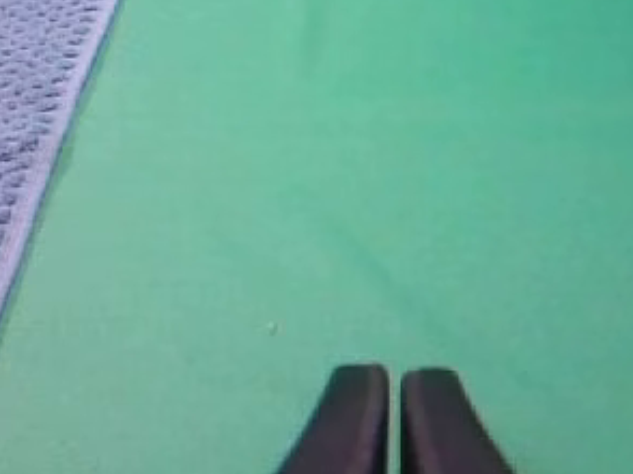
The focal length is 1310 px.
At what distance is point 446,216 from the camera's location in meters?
0.373

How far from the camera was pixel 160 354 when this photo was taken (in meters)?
0.326

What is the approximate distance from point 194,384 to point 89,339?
3.1 centimetres

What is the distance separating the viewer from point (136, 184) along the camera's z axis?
379mm

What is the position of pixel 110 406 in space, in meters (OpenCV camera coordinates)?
(-0.048, 0.040, 0.312)

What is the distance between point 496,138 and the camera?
1.325ft

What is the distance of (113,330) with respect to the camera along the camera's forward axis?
0.332m

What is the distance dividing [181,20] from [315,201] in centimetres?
11.5

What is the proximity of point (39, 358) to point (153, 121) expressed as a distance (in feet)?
0.347

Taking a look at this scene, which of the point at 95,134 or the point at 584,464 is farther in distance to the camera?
the point at 95,134

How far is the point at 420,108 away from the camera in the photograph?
0.416 meters

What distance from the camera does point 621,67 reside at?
1.438 ft

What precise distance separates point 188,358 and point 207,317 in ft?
0.050

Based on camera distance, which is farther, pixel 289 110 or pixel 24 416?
pixel 289 110

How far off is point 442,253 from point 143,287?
0.269 ft

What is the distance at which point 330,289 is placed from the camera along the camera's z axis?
34.7 cm

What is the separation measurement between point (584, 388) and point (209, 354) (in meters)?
0.093

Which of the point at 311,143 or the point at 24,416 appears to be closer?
the point at 24,416

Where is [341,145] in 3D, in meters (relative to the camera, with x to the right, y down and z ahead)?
(0.008, -0.028, 0.399)

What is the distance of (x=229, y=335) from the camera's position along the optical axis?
33.2 cm

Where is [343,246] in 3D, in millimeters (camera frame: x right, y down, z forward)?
(7, 3, 361)
